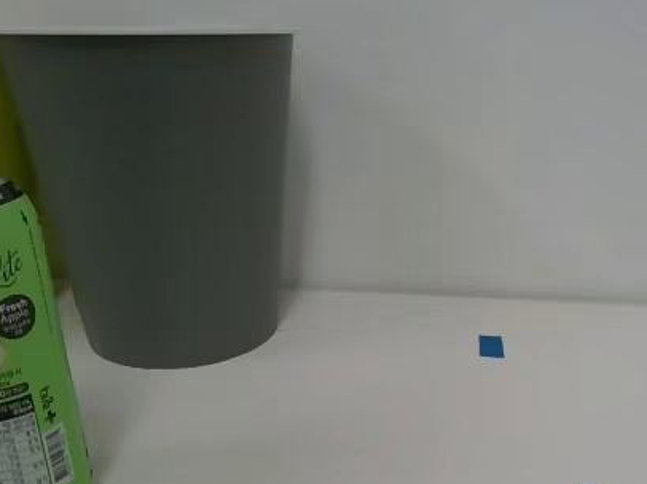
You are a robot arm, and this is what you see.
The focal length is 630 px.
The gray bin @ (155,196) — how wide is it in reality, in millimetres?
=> ~165 mm.
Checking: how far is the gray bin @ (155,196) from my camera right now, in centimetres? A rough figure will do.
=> ~40 cm.
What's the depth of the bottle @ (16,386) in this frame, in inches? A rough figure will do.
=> ~11 in.
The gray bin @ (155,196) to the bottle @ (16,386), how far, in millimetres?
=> ~171 mm.
